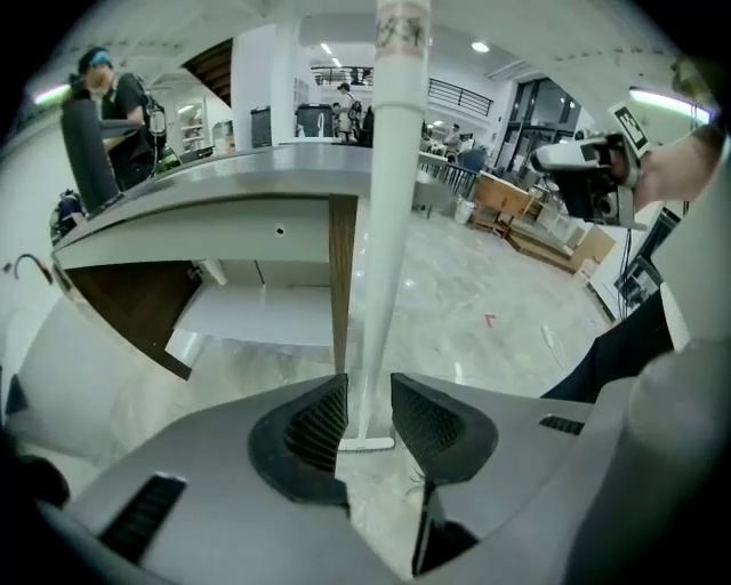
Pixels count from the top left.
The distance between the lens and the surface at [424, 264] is 136 centimeters.
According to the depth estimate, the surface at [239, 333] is 55 centimeters from the camera.
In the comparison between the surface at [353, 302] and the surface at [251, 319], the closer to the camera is the surface at [251, 319].
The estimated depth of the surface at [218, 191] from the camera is 7 centimeters.
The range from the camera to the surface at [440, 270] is 134 centimeters.
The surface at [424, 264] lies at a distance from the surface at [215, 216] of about 140 centimeters.
